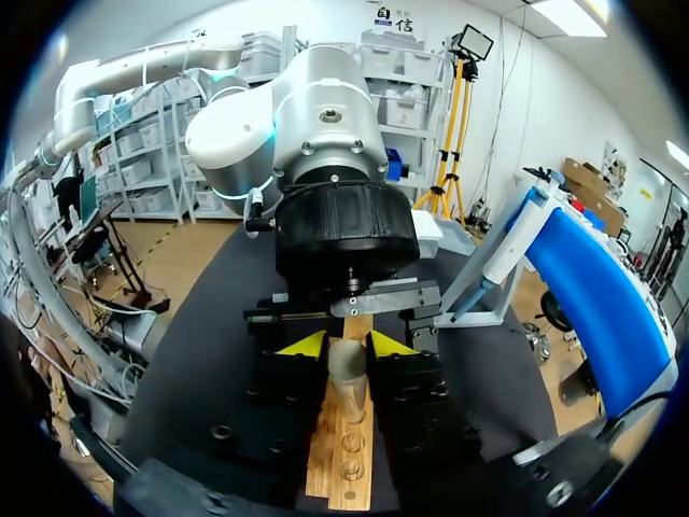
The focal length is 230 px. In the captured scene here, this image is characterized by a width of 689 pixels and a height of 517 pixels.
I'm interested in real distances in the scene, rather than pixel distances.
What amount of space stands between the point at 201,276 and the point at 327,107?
45.0 cm

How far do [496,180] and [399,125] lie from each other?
1496mm

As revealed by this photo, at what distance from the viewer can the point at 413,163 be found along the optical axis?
6.867ft

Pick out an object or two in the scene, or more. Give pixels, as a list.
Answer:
- stopper (347,365)

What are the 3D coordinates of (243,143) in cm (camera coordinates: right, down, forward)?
(-10.1, -10.3, 18.3)

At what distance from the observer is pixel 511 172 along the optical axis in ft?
6.69

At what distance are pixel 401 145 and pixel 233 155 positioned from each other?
7.068 feet

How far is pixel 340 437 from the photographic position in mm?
157

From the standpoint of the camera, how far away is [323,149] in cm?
14.5

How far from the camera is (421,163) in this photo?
2040 mm

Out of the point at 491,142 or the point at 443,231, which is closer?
the point at 443,231

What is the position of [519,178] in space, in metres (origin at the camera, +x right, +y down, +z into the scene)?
(1.718, -0.742, 1.732)

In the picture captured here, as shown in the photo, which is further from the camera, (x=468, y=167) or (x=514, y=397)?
(x=468, y=167)

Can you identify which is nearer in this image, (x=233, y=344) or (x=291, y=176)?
(x=291, y=176)

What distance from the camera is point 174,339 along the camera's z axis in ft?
0.96

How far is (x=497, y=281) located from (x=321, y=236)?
0.752ft

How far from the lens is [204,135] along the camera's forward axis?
0.17 m

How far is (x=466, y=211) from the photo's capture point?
7.807ft
